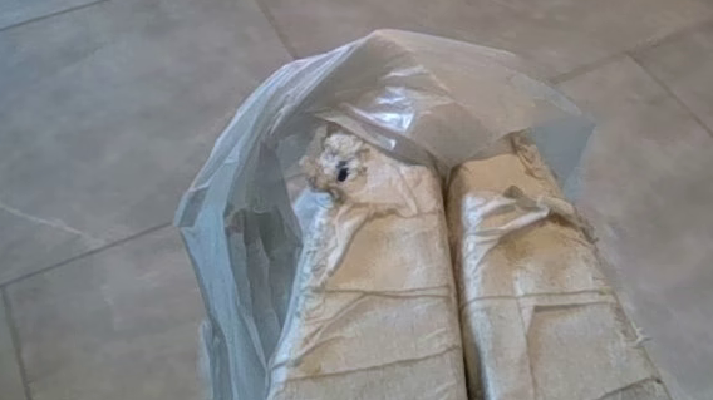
Measured in 3D, the distance from pixel (26, 98) to pixel (128, 75) is one hundred twenty-eight millimetres.
Given pixel (16, 29) and pixel (653, 312), the farther one from the lens is pixel (16, 29).
From pixel (16, 29) to pixel (614, 99) it is eight hundred ten millimetres.
The front-to-back separation from pixel (99, 360) back to pixel (128, 75) is two hundred thirty-three millimetres.
The nearer to the camera, of pixel (26, 273) and pixel (26, 98), is pixel (26, 273).
Between pixel (26, 273) and pixel (99, 360), the distance is one hundred thirty-seven millimetres.
The z-distance from the camera to pixel (614, 99) is one thousand forty millimetres.
